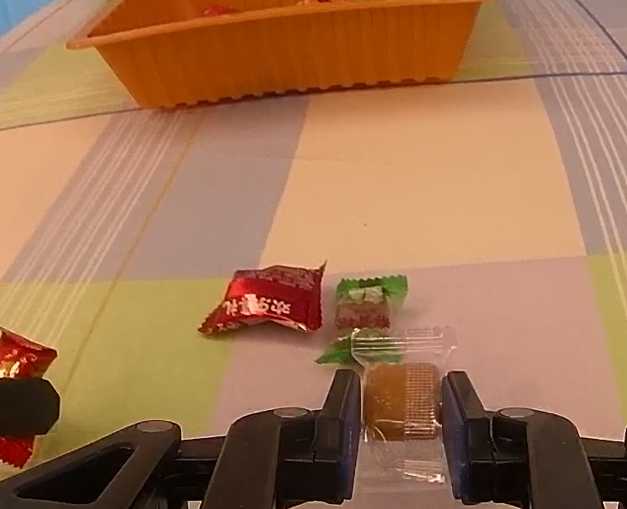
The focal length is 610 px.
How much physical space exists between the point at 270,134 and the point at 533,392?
0.226 metres

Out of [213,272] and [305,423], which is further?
[213,272]

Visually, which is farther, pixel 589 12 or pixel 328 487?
pixel 589 12

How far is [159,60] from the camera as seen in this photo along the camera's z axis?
1.199 feet

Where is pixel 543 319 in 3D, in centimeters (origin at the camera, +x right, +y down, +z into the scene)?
(8.8, 2.6, 22.8)

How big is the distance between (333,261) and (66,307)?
0.425ft

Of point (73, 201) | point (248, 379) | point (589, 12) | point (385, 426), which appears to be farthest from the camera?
point (589, 12)

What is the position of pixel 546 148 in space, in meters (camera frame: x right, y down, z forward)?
(0.124, -0.057, 0.313)

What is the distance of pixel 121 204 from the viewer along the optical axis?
336 millimetres

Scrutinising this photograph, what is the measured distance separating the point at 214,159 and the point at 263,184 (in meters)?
0.044

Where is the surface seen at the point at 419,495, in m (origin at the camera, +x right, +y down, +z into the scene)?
(0.032, 0.077, 0.184)

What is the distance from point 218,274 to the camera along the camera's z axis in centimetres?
27.9

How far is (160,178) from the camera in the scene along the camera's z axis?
1.143 feet

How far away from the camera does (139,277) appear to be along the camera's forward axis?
28.8cm

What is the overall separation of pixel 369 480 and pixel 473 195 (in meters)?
0.156

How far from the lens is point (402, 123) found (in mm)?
350

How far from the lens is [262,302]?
240mm

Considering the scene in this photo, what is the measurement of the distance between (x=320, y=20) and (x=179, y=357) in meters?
0.207

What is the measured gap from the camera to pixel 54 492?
0.076 m

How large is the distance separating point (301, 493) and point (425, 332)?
15.3 centimetres

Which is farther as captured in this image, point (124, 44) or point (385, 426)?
point (124, 44)

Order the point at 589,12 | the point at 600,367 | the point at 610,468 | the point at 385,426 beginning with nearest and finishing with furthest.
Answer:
the point at 610,468 < the point at 385,426 < the point at 600,367 < the point at 589,12

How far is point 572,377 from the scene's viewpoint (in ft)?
0.671
